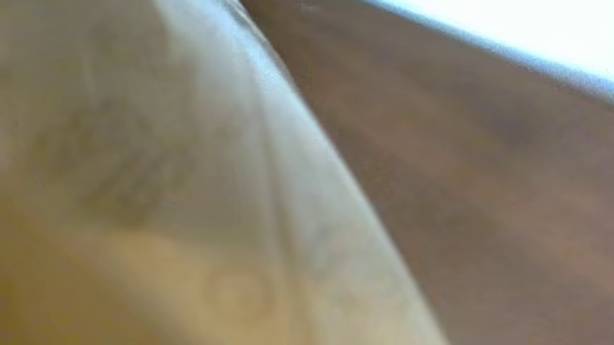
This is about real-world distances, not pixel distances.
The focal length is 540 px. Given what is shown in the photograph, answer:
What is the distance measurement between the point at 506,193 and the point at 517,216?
2.5 centimetres

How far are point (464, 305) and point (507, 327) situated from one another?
3.6 cm

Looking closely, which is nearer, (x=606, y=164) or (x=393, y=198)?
(x=606, y=164)

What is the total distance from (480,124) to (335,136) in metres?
0.155

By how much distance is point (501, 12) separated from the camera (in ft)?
1.730

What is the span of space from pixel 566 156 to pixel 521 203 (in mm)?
54

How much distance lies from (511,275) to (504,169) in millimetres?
98

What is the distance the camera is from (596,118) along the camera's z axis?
0.492 metres

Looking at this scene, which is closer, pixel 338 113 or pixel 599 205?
pixel 599 205

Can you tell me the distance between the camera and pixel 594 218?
0.448 metres

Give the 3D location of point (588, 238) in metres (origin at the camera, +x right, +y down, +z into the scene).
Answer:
(0.210, 0.050, 0.443)

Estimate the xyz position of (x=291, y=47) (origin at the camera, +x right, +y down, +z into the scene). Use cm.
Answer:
(-2.3, -17.0, 74.8)

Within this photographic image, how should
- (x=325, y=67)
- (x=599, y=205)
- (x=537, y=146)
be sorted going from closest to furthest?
(x=599, y=205) → (x=537, y=146) → (x=325, y=67)

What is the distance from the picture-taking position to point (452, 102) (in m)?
0.571

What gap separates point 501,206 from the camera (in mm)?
488

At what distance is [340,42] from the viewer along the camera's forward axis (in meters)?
0.705

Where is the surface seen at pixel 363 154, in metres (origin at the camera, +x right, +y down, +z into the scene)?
(0.058, -0.018, 0.590)

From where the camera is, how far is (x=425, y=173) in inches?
21.30

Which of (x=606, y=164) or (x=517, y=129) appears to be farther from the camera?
(x=517, y=129)

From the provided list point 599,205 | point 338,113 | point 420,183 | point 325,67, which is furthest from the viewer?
point 325,67

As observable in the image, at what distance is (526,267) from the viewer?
17.76 inches

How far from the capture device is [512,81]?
0.551 m

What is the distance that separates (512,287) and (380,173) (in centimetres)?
17.1
